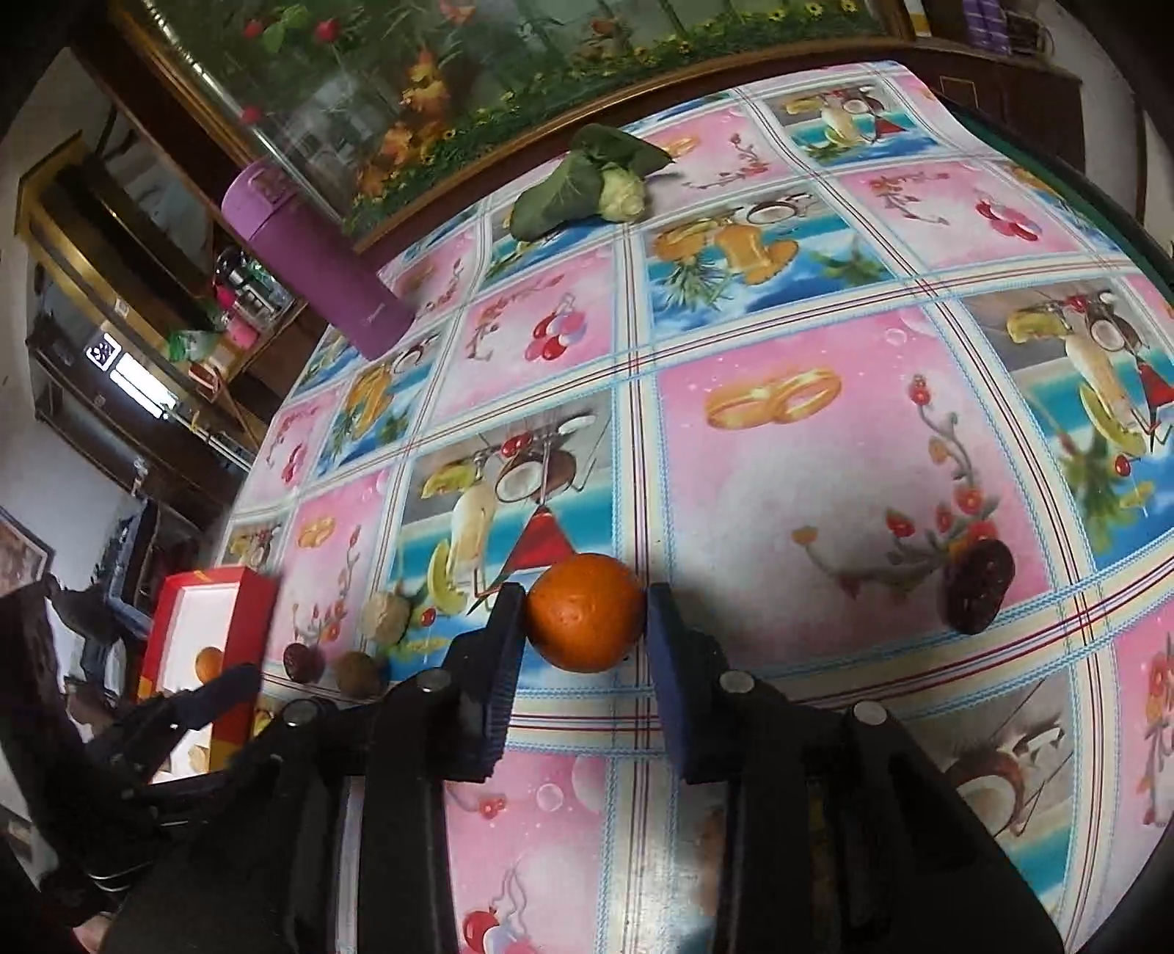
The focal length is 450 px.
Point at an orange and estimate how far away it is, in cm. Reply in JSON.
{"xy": [585, 621], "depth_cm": 10.6}
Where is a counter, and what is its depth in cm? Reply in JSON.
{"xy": [808, 470], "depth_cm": 13.8}
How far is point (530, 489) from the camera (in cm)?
19.6
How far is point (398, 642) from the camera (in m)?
0.187
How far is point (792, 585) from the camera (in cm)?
12.3
